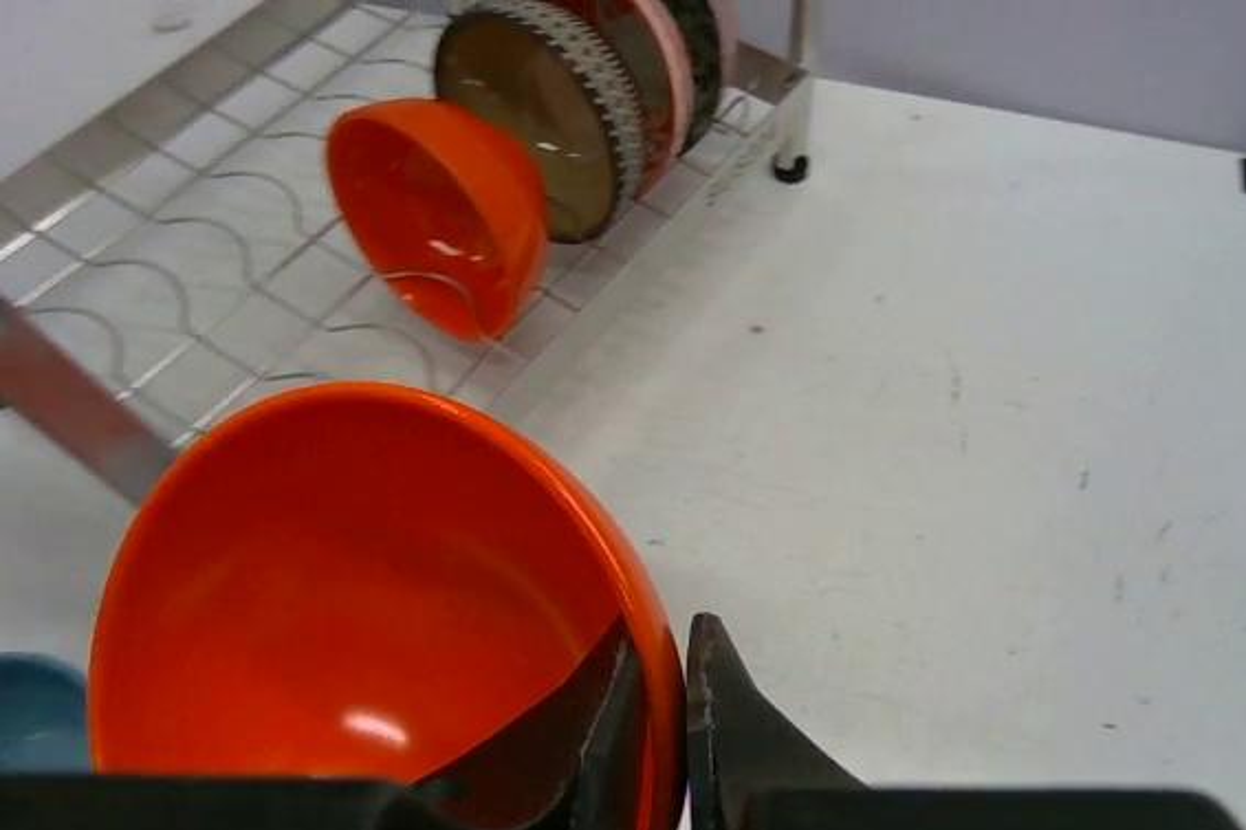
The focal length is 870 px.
[request] A vertical line starts at the photo's centre and slides sideways. To cross the blue bowl at x=40, y=692 before reaching a side edge, which way should it slide, left or right?
[reply] Left.
[request] Suppose a fan blew on the blue bowl at x=40, y=692 from the side that faces away from the centre of the picture. Which way would it get pushed, left or right?
[reply] Right.
